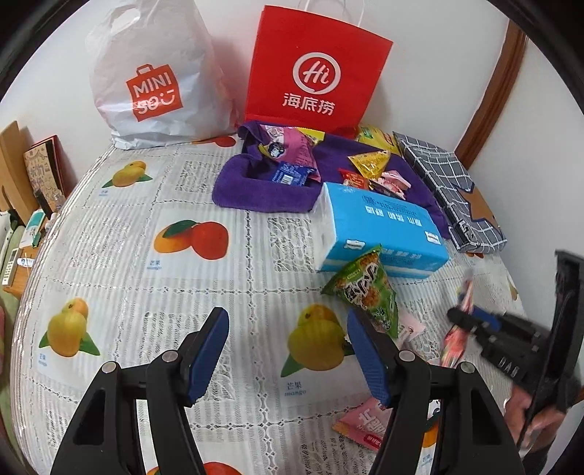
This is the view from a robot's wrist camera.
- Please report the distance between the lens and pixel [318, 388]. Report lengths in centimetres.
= 15.5
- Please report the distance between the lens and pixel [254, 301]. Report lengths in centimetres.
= 19.6
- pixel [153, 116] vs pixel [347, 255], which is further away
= pixel [153, 116]
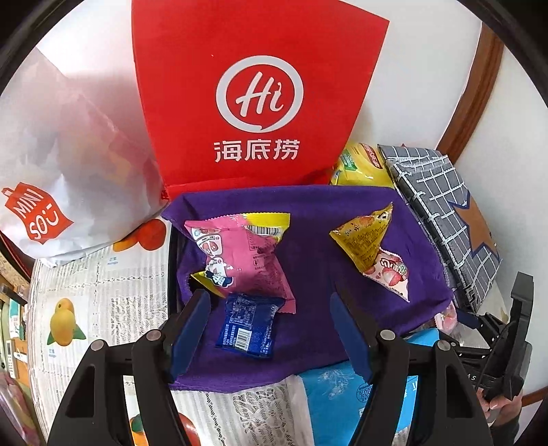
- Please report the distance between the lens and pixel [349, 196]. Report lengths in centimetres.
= 28.4
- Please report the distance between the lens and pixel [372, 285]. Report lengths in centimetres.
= 22.9
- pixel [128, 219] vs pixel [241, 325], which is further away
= pixel [128, 219]
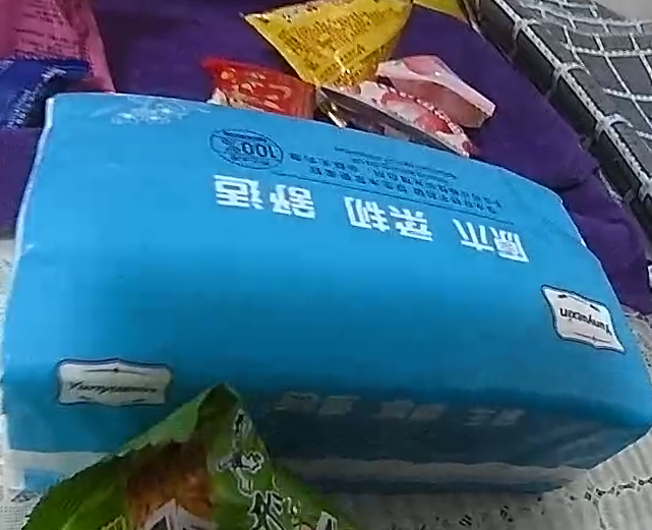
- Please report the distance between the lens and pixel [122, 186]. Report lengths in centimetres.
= 11.8
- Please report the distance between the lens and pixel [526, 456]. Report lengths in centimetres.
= 14.4
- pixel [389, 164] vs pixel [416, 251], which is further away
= pixel [389, 164]
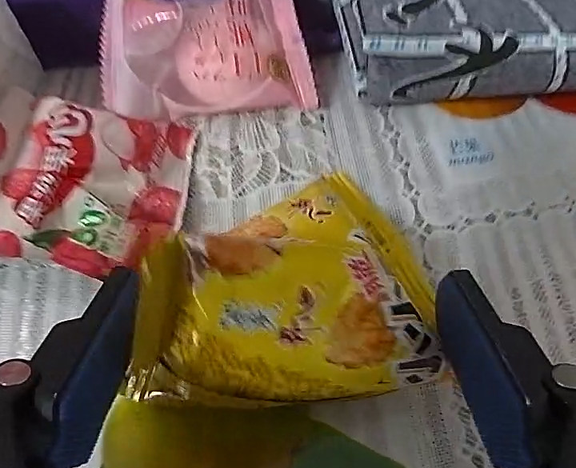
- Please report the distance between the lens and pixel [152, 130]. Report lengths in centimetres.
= 15.3
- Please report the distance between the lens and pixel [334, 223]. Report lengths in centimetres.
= 11.2
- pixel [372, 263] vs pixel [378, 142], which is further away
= pixel [378, 142]
